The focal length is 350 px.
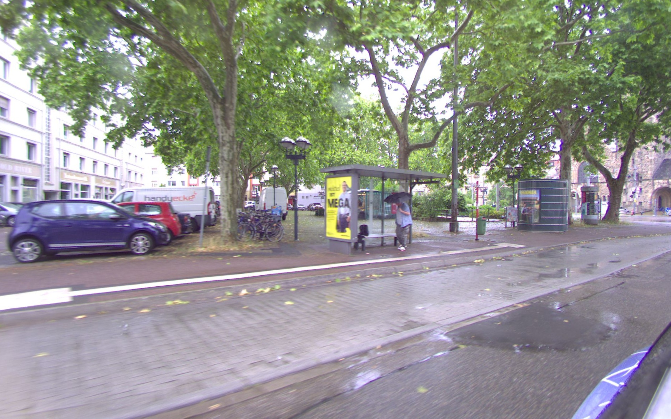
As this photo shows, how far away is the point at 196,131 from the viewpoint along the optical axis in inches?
612

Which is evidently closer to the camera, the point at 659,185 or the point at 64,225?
the point at 64,225

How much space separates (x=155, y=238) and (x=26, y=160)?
3257 cm

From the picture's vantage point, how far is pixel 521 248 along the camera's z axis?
12.8 meters

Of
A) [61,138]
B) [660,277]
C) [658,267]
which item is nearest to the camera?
[660,277]

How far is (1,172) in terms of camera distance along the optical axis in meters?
27.9

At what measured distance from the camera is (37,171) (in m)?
32.9

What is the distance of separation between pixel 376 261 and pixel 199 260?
435cm

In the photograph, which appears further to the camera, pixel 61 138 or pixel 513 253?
pixel 61 138

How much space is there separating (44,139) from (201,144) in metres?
29.2

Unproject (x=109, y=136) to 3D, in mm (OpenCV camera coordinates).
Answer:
(-17861, -5557, 27545)

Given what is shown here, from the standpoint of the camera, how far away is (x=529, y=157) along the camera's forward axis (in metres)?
28.8

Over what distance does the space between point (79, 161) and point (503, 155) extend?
47.0 meters

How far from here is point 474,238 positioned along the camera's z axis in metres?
15.2

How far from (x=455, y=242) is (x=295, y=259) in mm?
7489

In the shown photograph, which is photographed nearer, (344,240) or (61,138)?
(344,240)

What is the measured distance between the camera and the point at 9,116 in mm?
28860

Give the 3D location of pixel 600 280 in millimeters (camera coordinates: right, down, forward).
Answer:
(6003, 1541, 8143)

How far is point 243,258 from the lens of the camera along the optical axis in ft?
28.9

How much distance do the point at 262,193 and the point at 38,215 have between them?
843 inches

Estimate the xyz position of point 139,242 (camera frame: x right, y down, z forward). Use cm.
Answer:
(-517, 84, 925)

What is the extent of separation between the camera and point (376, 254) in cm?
1029

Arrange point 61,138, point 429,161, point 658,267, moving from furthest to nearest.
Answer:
point 429,161 > point 61,138 > point 658,267
